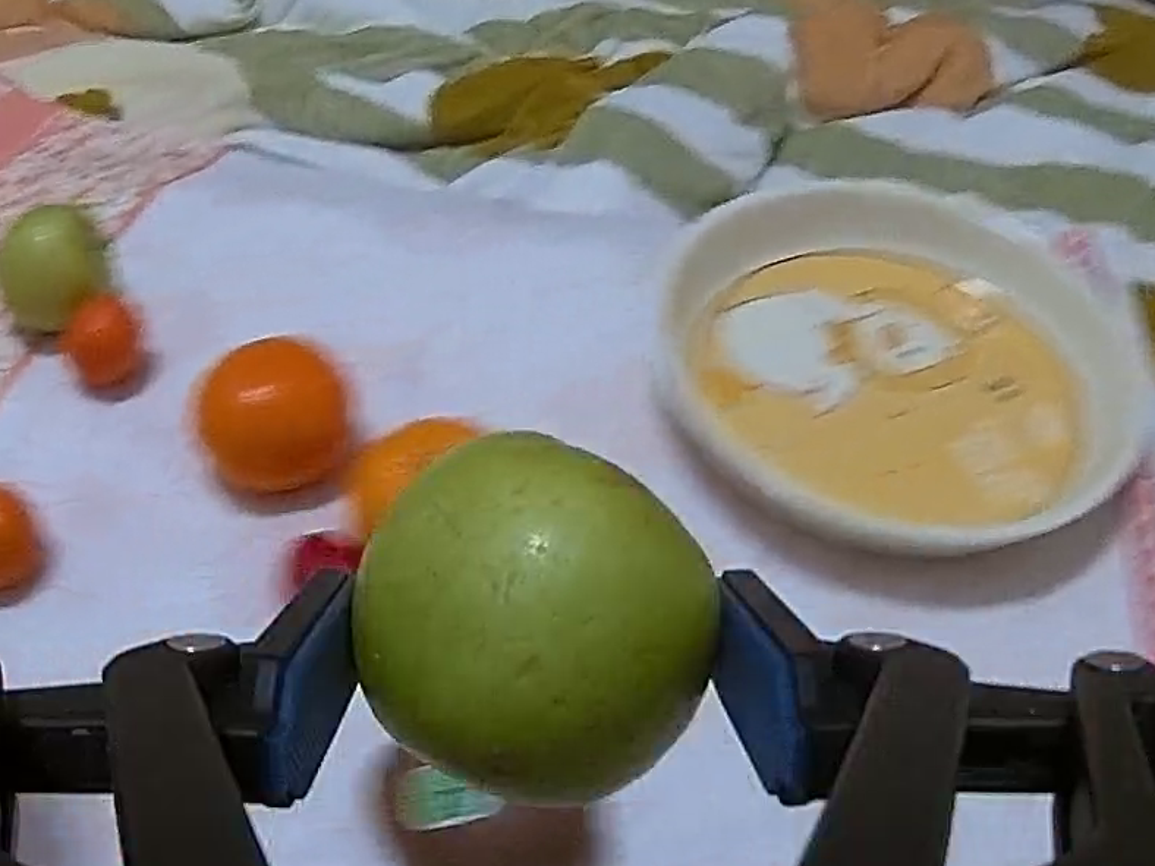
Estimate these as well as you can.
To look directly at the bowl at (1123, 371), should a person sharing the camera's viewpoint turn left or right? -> right
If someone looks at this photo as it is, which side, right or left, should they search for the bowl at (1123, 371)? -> right
